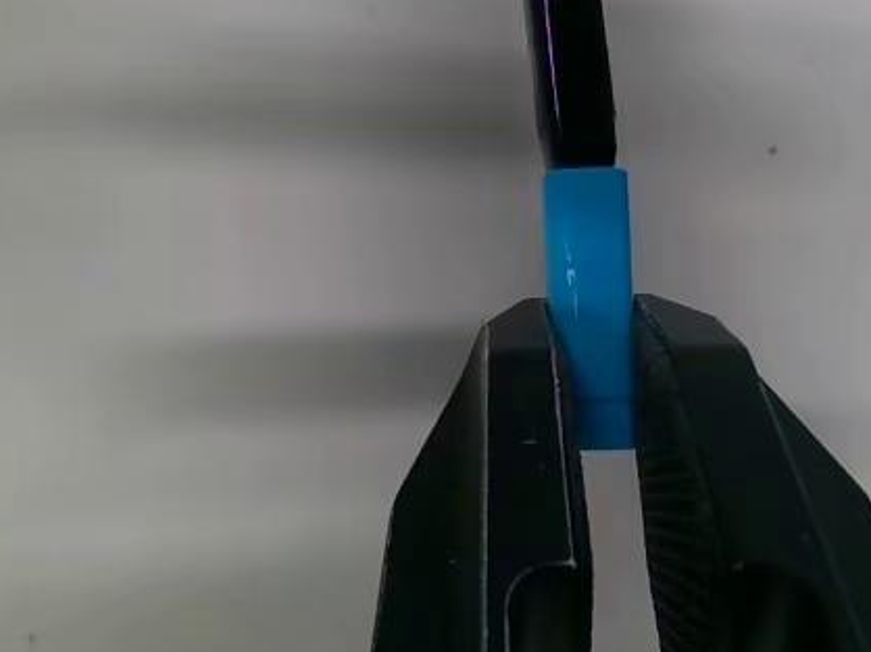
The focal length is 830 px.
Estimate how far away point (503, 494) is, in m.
0.065
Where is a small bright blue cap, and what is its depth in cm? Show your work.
Location: (586, 280)
Opposite edges: (586, 167), (594, 448)
Apparent span = √((594 - 586)² + (448 - 167)²) = 281 px
Real span ≈ 3.2 cm
Depth = focal length × real span / apparent span = 830 × 3.2 / 281 = 9.5 cm
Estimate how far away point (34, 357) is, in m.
0.129
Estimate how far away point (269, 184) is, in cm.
14.8
